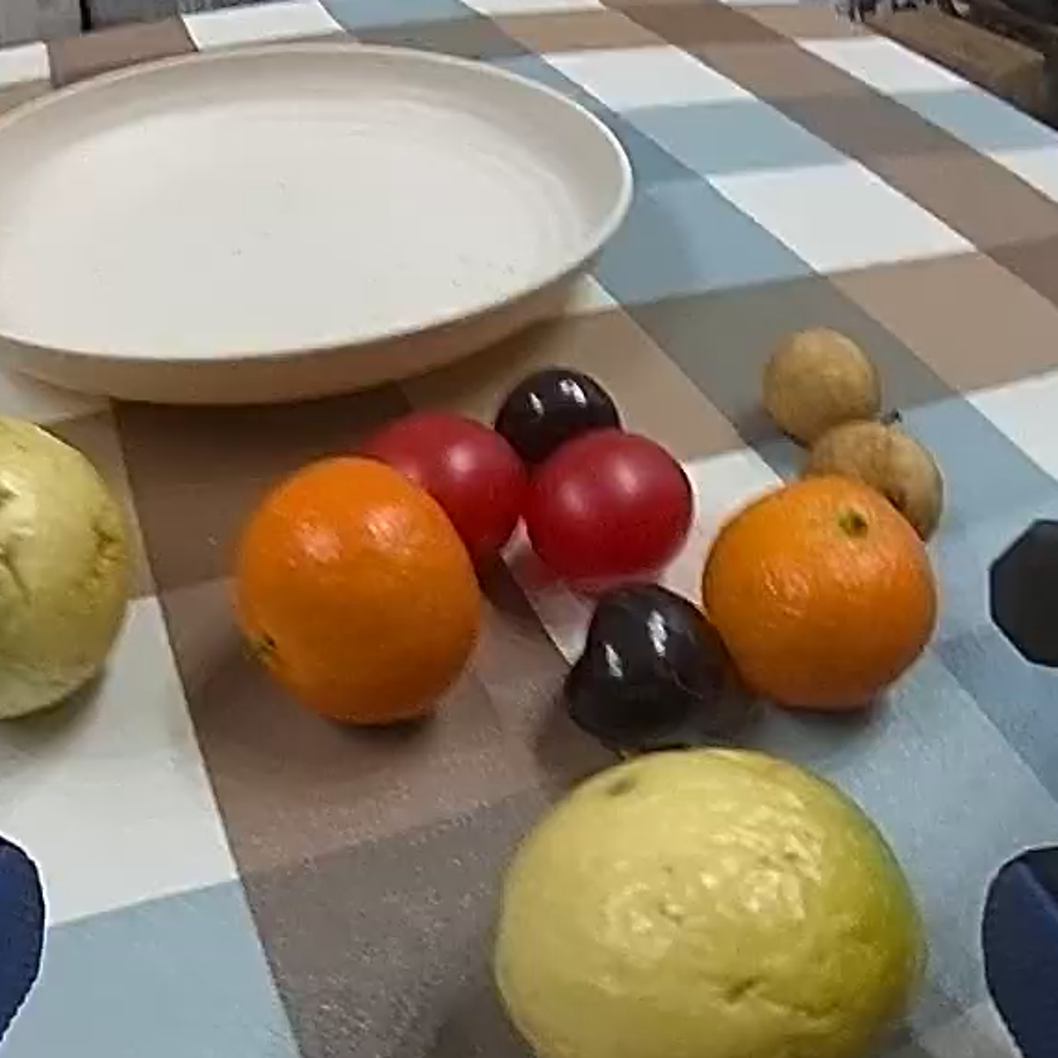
width of the orange near column 349, row 580? Use cm. Answer in a sentence.
Answer: The orange near column 349, row 580 measures 4cm across.
Give me the depth of the yellow-green citrus fruit near column 708, row 923. Use cm. Answer in a sentence.
Answer: The camera sees the yellow-green citrus fruit near column 708, row 923 at a depth of 12cm.
